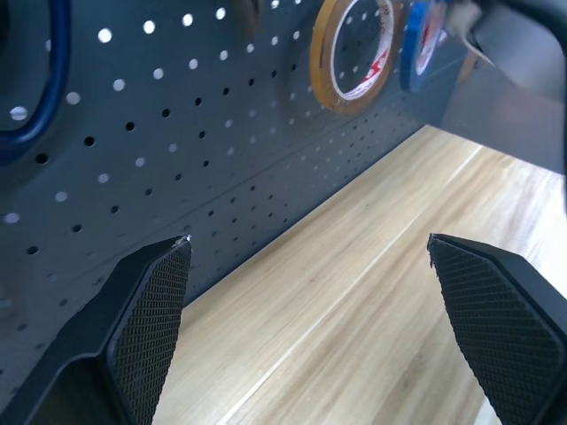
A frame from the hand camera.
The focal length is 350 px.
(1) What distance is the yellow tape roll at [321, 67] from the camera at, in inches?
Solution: 9.4 inches
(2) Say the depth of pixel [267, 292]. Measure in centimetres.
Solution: 31.9 centimetres
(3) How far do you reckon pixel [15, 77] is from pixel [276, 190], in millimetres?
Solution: 233 millimetres
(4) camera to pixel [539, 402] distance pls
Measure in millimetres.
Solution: 62 millimetres
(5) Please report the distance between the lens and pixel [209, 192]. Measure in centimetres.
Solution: 27.0 centimetres
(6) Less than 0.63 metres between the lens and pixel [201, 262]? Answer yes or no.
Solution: Yes
